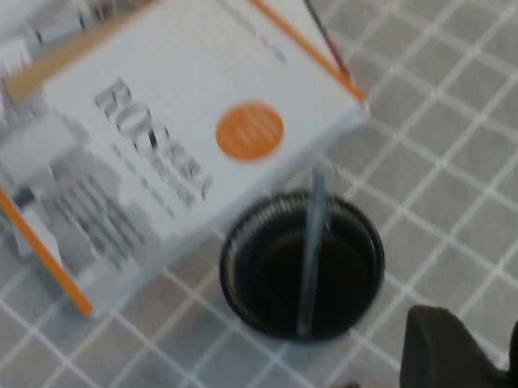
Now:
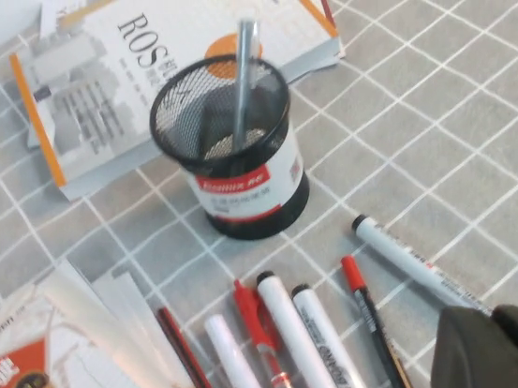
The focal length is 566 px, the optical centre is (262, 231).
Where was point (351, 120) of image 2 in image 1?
[396, 191]
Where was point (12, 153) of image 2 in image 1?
[3, 266]
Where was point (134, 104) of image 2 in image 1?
[146, 203]
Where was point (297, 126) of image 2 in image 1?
hidden
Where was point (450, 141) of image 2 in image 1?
[507, 207]
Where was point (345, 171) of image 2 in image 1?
[402, 254]
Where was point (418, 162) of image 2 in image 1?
[479, 236]
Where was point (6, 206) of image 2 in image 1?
[20, 333]
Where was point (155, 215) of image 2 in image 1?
[202, 324]
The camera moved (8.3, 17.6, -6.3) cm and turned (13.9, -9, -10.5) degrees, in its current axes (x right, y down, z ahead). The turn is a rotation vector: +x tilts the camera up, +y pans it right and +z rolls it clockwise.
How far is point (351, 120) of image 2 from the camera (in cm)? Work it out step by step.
Match in image 1: (396, 191)
Lens distortion: small
With the camera's turn undone = (396, 191) rotated by (-13.9, 9, 10.5) degrees = (490, 366)
Parallax in y = 366 − 120 = 246 px
Pixels from centre = 366 − 231 = 135 px
Depth = (focal length × move down − pixels from centre × move ahead) / parallax = (566 × 17.6 − 135 × (-6.3)) / 246 = (9961.6 − (-850.5)) / 246 = 10812.1 / 246 = 44.0 cm
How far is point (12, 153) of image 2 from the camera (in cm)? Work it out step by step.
Match in image 1: (3, 266)
Lens distortion: small
With the camera's turn undone = (3, 266) rotated by (-13.9, 9, 10.5) degrees = (83, 362)
Parallax in y = 362 − 153 = 209 px
Pixels from centre = 362 − 231 = 131 px
Depth = (focal length × move down − pixels from centre × move ahead) / parallax = (566 × 17.6 − 131 × (-6.3)) / 209 = (9961.6 − (-825.3)) / 209 = 10786.9 / 209 = 51.6 cm
